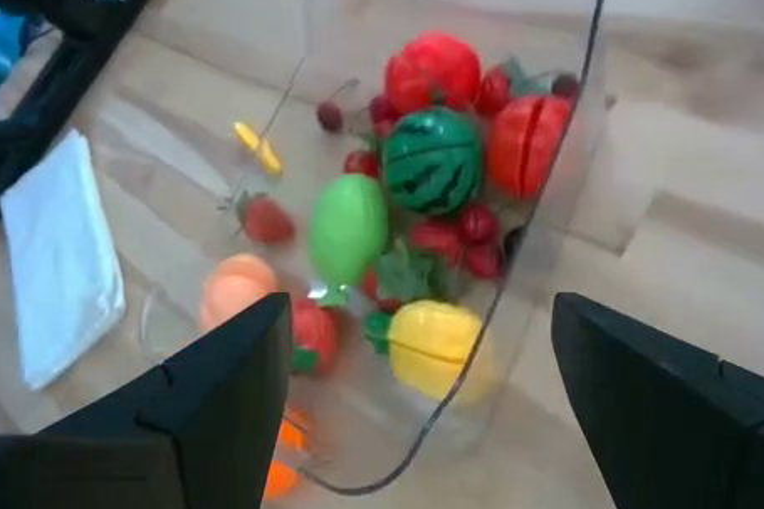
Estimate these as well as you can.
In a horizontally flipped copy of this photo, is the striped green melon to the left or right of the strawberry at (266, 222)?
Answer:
left
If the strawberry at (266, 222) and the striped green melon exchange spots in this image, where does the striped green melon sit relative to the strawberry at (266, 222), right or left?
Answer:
left
